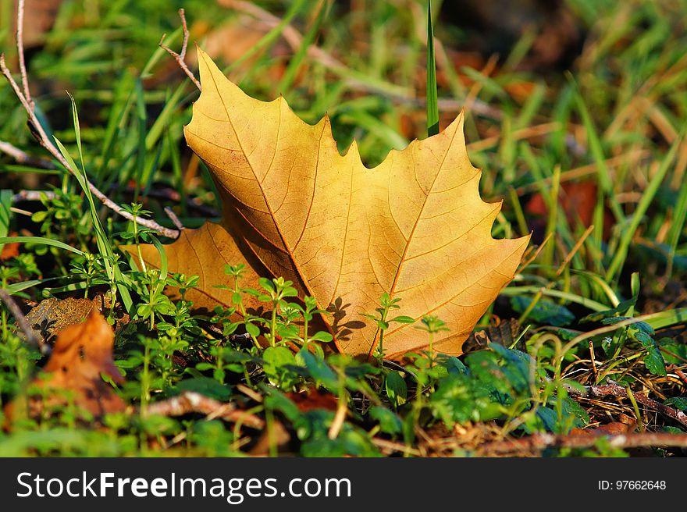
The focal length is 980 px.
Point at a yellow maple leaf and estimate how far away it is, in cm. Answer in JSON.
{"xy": [343, 222], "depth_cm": 37.6}
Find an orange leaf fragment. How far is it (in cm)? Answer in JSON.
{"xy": [81, 370], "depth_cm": 33.0}
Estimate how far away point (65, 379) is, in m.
0.328
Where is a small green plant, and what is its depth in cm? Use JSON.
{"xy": [386, 320], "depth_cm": 38.1}
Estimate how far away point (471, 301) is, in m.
0.383
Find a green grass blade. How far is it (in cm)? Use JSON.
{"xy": [640, 213], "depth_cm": 51.2}
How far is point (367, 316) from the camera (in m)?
0.380
